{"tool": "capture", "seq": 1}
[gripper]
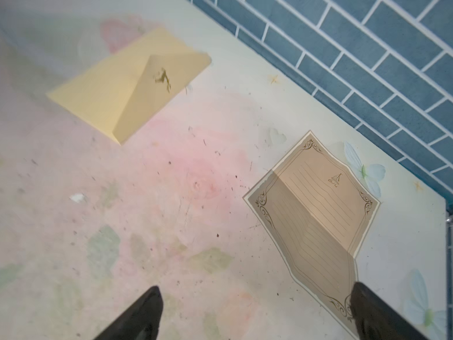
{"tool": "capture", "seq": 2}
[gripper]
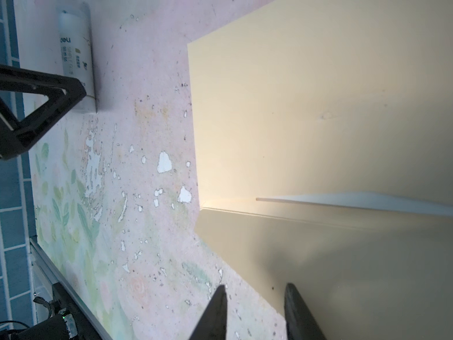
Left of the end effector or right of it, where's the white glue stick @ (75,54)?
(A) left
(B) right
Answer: A
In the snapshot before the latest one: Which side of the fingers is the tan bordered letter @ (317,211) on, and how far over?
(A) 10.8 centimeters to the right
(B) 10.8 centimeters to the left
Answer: A
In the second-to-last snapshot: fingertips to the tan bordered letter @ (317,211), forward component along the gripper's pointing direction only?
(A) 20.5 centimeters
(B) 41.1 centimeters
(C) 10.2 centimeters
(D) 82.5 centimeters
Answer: A
